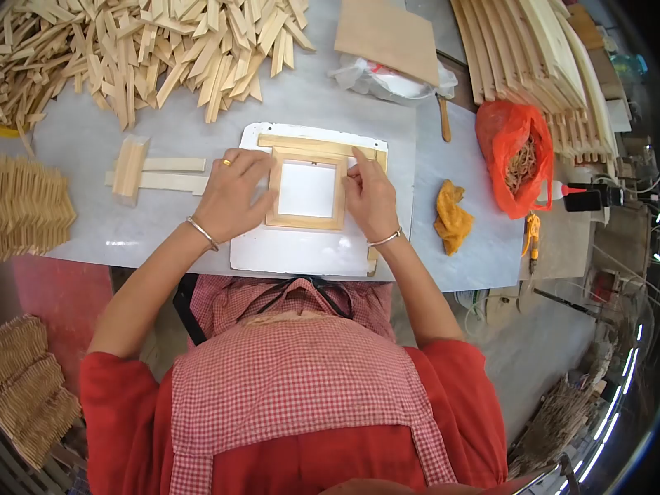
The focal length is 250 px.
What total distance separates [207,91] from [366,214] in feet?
0.939

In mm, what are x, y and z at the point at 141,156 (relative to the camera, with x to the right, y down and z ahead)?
(-276, -137, 282)

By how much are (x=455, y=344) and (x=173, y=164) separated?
46.9cm

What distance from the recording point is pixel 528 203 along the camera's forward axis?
42.8cm

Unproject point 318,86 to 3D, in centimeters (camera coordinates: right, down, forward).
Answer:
(-1.3, -25.8, 34.8)

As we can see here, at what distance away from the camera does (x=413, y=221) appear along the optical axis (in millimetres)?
433

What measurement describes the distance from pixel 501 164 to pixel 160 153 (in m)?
0.611

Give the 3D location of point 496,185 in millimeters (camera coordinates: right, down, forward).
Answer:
(349, -125, 434)

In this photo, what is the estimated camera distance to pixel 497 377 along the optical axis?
1.740 meters

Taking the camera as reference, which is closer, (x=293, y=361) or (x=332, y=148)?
(x=293, y=361)

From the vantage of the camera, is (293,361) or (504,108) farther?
(504,108)

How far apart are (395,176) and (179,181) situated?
0.344 meters

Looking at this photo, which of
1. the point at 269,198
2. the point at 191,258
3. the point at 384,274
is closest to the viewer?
the point at 191,258

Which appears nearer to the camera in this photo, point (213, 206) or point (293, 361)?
point (293, 361)

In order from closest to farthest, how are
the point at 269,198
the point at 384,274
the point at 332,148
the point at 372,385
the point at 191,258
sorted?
1. the point at 372,385
2. the point at 191,258
3. the point at 269,198
4. the point at 332,148
5. the point at 384,274

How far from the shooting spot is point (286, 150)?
343mm

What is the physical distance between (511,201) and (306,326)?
0.456 m

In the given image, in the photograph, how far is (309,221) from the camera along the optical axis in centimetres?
37.1

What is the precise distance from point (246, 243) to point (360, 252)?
0.588 ft

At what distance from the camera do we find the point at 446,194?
1.377 feet

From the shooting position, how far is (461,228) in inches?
16.45

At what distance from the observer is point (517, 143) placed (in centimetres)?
36.9

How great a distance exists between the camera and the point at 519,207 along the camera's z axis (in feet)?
1.371
